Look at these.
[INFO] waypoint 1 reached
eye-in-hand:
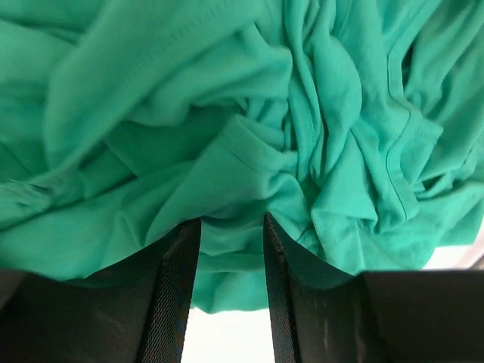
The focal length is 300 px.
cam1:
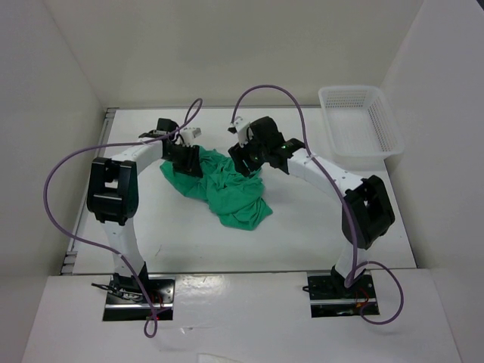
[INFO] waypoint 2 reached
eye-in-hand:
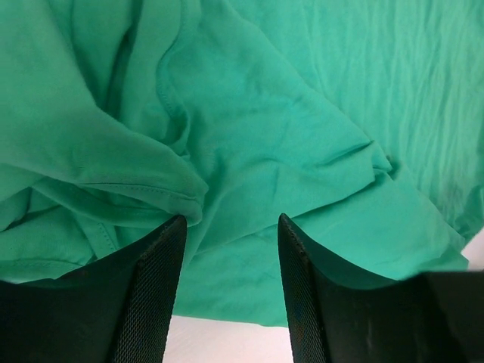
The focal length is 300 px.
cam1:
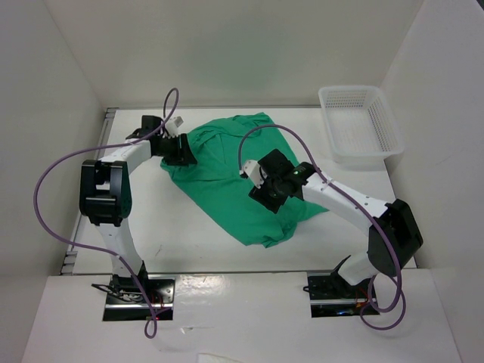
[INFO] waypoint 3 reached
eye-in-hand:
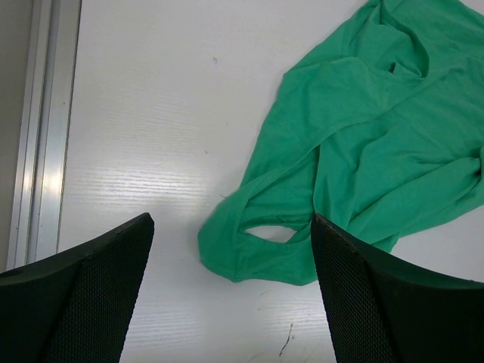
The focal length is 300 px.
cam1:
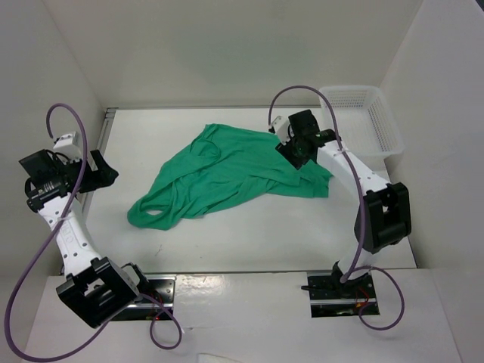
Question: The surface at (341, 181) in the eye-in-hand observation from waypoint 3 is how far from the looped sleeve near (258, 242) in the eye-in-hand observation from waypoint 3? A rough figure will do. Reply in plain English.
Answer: The distance is about 5 in.

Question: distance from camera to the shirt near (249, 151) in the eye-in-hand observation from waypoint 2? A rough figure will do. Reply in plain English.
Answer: 8 in.

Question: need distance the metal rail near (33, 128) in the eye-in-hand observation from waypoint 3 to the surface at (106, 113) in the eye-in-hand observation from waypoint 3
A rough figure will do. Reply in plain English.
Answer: They're about 3 in apart.

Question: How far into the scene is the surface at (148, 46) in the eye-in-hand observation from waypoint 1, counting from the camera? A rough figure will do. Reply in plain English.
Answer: 4 in or so.

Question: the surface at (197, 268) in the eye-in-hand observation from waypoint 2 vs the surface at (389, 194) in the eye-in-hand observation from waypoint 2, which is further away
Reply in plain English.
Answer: The surface at (389, 194) in the eye-in-hand observation from waypoint 2, I'd say.

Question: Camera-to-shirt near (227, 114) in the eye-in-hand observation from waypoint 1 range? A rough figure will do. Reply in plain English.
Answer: Somewhere near 5 in.

